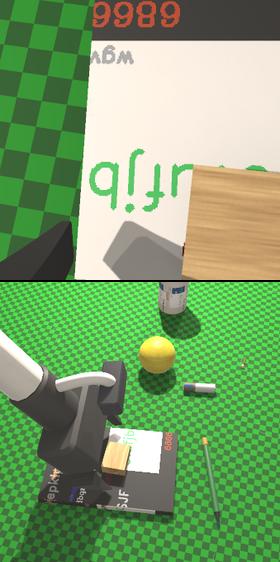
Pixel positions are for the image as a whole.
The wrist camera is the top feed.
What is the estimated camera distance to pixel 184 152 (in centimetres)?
13.5

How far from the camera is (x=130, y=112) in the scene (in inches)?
5.53

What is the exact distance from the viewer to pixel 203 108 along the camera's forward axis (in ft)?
0.447

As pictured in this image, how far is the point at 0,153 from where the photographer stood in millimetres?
157

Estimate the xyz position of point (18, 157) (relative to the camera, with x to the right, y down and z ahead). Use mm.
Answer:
(-42, 6, 156)

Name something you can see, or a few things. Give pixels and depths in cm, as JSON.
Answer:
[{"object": "block", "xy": [262, 230], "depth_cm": 11.1}, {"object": "book", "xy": [265, 112], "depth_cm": 13.2}]

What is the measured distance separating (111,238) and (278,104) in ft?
0.219

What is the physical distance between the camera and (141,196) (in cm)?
13.5

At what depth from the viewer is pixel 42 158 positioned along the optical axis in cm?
15.4

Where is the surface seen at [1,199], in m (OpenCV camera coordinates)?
(-0.047, 0.020, 0.154)

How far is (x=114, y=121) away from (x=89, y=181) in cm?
2.0

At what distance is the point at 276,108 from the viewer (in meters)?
0.132

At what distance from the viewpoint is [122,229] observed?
0.442 ft

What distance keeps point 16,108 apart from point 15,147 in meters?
0.014
